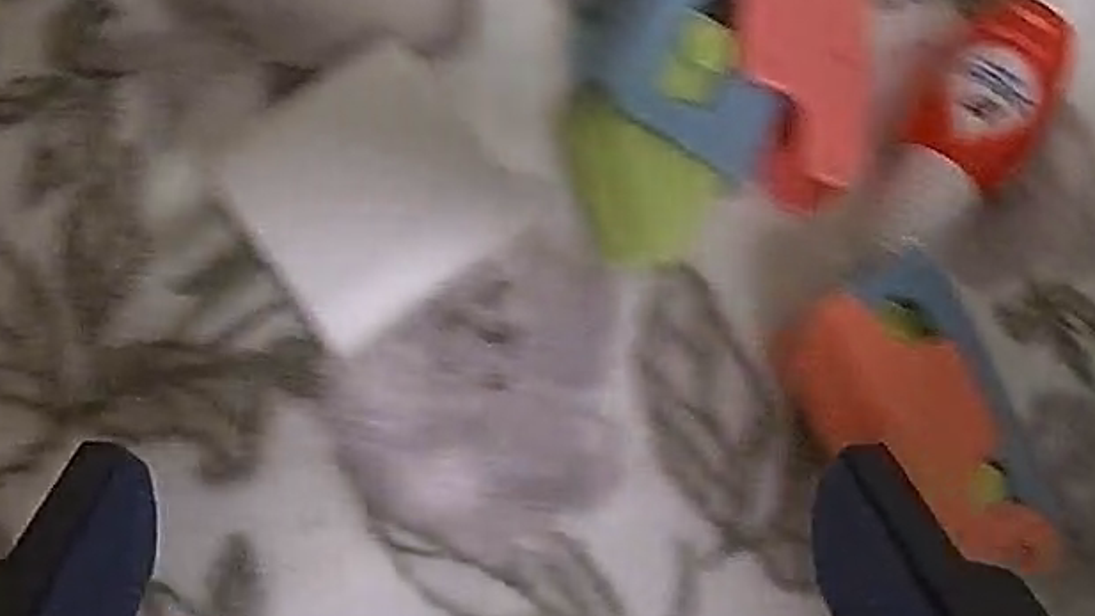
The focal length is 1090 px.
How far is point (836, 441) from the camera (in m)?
0.191
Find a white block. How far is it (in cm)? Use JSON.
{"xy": [375, 199], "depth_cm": 18.4}
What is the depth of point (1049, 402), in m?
0.217
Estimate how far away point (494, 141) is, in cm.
21.7
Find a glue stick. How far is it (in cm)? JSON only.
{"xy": [985, 84], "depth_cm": 21.9}
